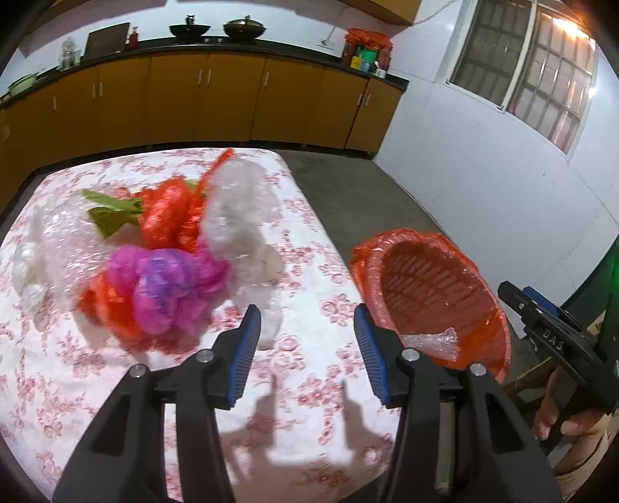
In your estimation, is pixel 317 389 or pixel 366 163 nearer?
pixel 317 389

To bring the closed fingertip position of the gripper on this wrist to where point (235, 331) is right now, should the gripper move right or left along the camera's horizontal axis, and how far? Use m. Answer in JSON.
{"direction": "left", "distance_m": 0.030}

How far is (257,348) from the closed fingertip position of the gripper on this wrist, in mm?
85

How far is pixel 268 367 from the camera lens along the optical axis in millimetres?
178

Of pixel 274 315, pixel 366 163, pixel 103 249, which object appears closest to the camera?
pixel 103 249

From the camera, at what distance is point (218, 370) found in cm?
7.0

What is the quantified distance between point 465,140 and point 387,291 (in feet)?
4.762

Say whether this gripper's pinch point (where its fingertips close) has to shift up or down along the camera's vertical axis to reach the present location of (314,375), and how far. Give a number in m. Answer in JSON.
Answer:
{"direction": "down", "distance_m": 0.068}

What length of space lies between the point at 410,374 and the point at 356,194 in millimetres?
1533

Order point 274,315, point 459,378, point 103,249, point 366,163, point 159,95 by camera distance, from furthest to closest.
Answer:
1. point 366,163
2. point 159,95
3. point 274,315
4. point 103,249
5. point 459,378

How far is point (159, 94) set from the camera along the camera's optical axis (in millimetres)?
1029

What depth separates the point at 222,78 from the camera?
113.3cm

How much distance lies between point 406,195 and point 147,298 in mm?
1913

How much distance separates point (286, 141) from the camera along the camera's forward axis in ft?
5.482

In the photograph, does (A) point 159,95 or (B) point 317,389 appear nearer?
(B) point 317,389

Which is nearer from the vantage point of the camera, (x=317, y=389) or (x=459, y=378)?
(x=459, y=378)

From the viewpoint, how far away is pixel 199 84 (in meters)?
1.105

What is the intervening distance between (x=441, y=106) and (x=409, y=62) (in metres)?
0.585

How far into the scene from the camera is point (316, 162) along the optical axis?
170.8cm

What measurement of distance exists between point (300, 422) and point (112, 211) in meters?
0.228

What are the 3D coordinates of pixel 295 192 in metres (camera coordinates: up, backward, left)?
(0.096, -0.372, 0.020)

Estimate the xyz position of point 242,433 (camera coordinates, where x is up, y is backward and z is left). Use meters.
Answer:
(-0.133, -0.133, 0.048)

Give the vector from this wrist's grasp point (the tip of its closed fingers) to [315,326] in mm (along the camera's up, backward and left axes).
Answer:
(-34, -87, -7)

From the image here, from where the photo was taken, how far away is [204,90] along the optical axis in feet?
3.770

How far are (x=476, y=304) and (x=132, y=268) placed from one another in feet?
1.614

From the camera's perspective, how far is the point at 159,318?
137 millimetres

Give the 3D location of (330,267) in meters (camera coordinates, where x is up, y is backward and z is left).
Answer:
(-0.017, -0.276, -0.026)
